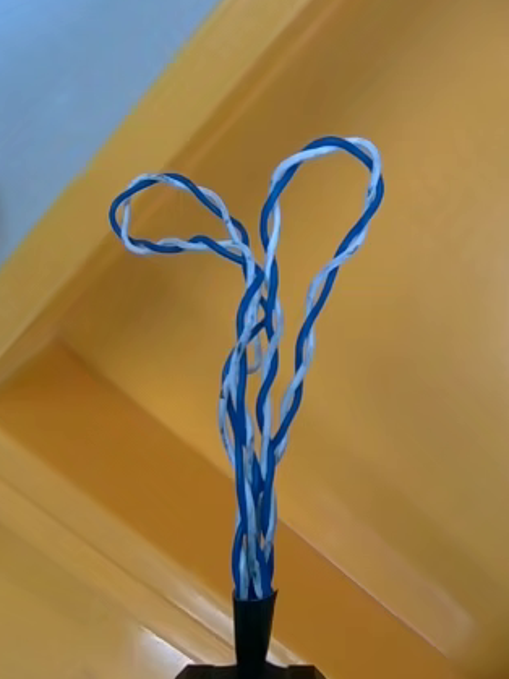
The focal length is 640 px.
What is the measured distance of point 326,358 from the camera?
0.846 ft

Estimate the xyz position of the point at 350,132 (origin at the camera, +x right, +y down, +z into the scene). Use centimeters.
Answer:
(3.4, -7.3, 22.9)

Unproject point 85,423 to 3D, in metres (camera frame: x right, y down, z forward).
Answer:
(-0.063, 0.031, 0.236)

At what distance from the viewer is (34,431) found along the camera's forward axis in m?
0.212

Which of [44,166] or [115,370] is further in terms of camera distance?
[115,370]

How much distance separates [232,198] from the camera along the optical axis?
23.7 cm

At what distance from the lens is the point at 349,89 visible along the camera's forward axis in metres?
0.224

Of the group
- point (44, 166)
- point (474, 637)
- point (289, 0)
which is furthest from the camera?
point (474, 637)

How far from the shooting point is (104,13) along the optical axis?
22.1 cm

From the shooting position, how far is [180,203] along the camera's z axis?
24.1 cm

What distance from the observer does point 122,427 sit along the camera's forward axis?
251 mm

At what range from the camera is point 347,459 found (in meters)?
0.273

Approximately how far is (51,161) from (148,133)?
0.084 metres

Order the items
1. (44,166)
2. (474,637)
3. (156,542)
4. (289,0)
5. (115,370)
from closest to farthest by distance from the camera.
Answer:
1. (289,0)
2. (156,542)
3. (44,166)
4. (115,370)
5. (474,637)

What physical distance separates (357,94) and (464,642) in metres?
0.256

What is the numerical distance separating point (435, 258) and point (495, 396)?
0.211 feet

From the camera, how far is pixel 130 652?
314 millimetres

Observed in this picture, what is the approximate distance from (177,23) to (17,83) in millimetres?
61

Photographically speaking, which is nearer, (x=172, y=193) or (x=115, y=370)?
(x=172, y=193)

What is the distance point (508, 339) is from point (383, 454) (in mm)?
69

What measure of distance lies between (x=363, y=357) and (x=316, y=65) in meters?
0.109

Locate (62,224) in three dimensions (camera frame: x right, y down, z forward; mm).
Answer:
(-53, -31, 178)

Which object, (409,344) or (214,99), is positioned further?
(409,344)
